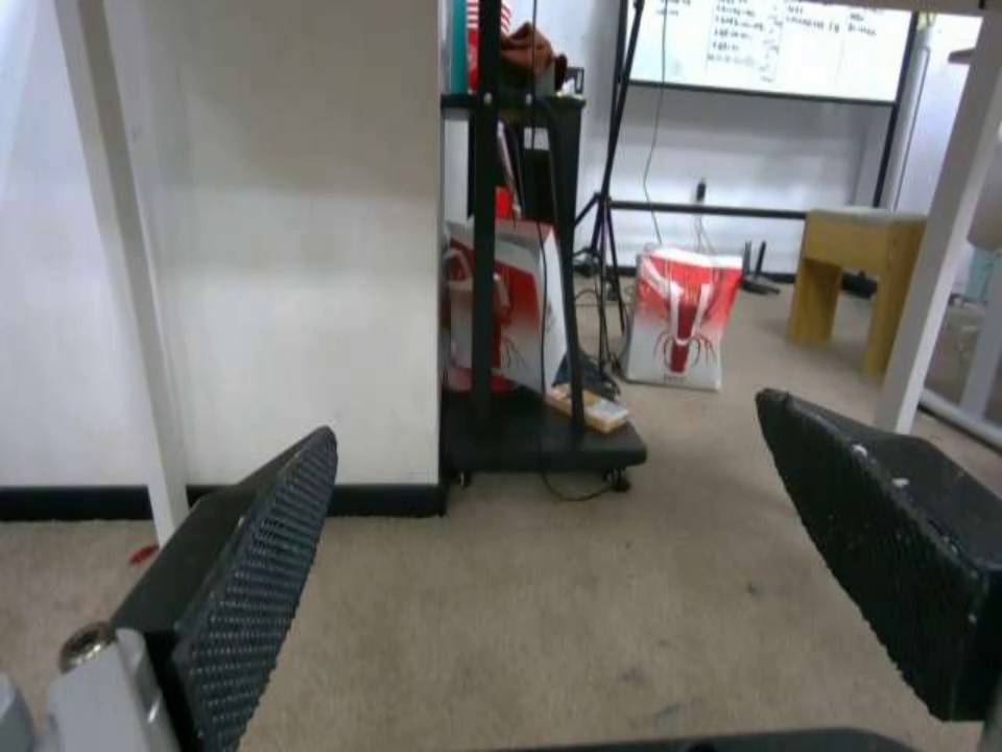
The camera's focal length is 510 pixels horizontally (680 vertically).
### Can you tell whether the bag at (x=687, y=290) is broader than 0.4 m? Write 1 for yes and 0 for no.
0

